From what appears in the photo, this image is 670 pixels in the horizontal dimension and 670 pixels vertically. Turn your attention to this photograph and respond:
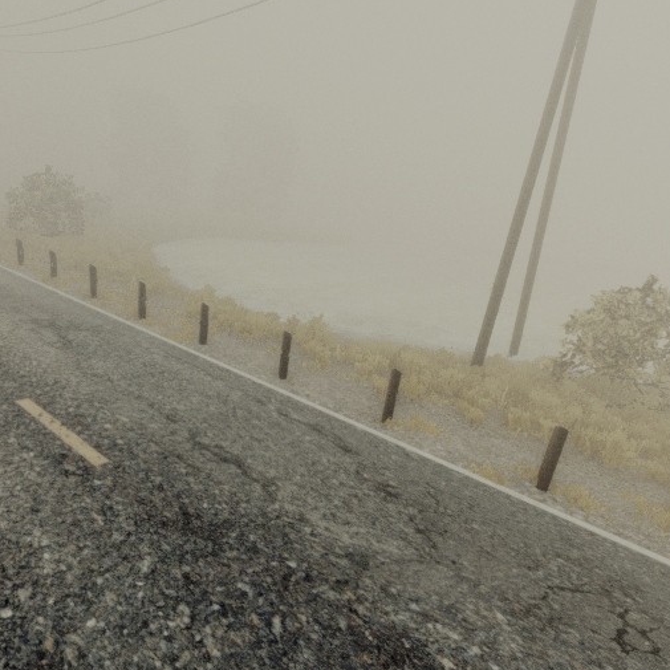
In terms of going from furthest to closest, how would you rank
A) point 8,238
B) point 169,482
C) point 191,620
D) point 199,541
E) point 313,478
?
point 8,238 > point 313,478 > point 169,482 > point 199,541 > point 191,620

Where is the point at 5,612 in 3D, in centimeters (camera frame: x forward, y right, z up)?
(312, -260, -219)

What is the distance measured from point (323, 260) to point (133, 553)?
3095cm

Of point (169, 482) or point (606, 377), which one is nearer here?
point (169, 482)

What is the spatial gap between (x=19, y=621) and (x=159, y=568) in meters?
1.07

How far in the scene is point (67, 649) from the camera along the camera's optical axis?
295 centimetres

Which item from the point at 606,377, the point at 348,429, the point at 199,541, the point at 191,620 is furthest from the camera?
the point at 606,377

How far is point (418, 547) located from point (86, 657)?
3175 mm

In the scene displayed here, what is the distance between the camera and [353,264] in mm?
34148

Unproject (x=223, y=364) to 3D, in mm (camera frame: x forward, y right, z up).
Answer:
(8924, -2401, -634)

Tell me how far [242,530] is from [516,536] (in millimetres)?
3217

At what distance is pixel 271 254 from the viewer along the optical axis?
33.1 m

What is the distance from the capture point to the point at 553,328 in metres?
20.9

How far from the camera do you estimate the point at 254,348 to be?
10638 mm

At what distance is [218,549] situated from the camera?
4.04m

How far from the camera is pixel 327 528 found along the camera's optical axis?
181 inches

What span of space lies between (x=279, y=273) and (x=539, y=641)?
22.4 m

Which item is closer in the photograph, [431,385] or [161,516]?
[161,516]

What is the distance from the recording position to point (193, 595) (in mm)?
3542

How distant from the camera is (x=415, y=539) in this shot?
4703 millimetres

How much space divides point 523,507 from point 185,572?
4.35 metres

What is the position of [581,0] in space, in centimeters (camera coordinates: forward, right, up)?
(941, 510, 695)

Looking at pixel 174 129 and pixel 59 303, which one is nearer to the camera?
pixel 59 303
